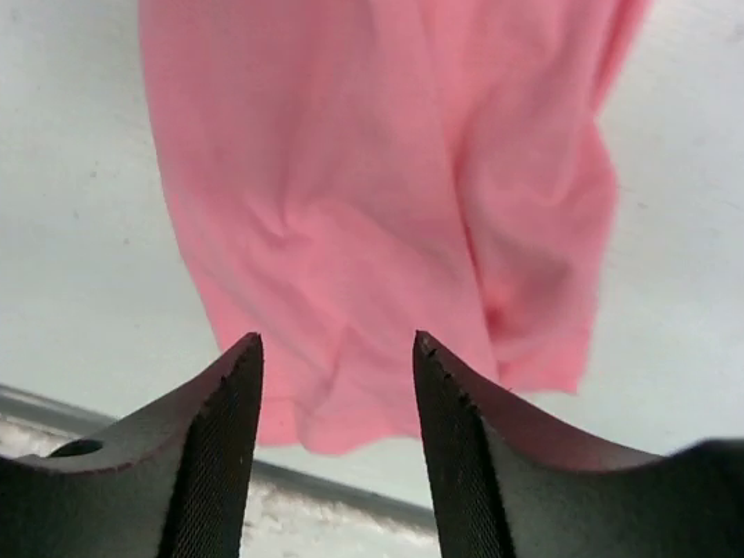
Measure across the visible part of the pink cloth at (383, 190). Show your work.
Real span ~ 18.5 cm
Edges: (165, 190), (616, 190)
Span in the image = 616 - 165 = 451 px
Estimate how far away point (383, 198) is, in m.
0.23
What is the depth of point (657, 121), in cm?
20.5
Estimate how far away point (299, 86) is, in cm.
20.5
